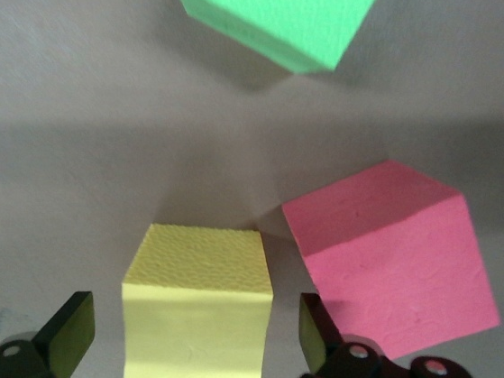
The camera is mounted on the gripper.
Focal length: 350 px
Input: The pink block @ (384, 235) never gets reached by a sideways scan starting at the image centre if the scan goes which way, left or right?
Output: Left
Input: In the camera's view, would moving the gripper a little to the left bring it sideways nearer to the pink block @ (384, 235)?
Output: No
